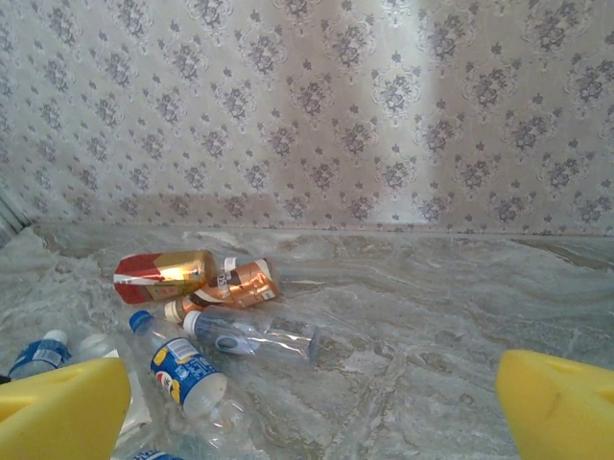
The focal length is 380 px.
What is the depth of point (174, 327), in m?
0.49
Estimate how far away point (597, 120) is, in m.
0.47
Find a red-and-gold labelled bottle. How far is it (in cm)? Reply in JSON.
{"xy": [163, 273], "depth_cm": 54.6}
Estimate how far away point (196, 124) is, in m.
0.59
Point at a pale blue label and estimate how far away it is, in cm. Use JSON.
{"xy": [229, 342], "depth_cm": 47.9}
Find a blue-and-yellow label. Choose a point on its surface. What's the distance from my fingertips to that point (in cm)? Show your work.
Where the fingertips would meet: at (312, 372), depth ~ 9.3 cm
Blue-and-yellow label: at (185, 369), depth ~ 42.2 cm
Forward = object depth - fingertip depth = 42.2 - 9.3 = 32.9 cm
Right of the fingertips ~ -14.0 cm
Down from the fingertips ~ 12.2 cm
Total distance = sqrt(forward**2 + right**2 + down**2) = sqrt(32.9**2 + (-14.0)**2 + 12.2**2) = 37.8 cm
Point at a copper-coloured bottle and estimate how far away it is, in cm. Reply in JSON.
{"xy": [238, 284], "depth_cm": 51.3}
